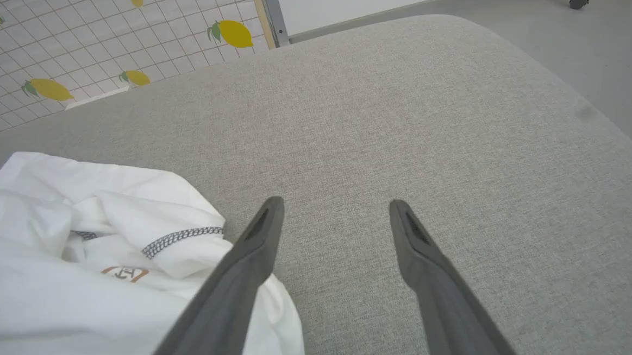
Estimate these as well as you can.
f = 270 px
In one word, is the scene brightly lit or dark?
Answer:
Bright
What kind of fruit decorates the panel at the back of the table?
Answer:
It is decorated with yellow lemons that have green leaves.
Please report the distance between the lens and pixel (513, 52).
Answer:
Looks like 30.0 cm.
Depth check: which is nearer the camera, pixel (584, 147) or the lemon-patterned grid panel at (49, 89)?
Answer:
That would be pixel (584, 147).
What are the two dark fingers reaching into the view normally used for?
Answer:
They are gripper fingers, normally used for grasping and holding objects.
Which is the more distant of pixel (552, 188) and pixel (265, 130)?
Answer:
I'd go with pixel (265, 130).
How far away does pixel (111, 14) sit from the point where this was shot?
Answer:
Roughly 69.7 cm.
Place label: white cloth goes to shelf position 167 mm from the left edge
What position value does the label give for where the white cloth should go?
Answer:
The label gives 167 mm from the left edge.
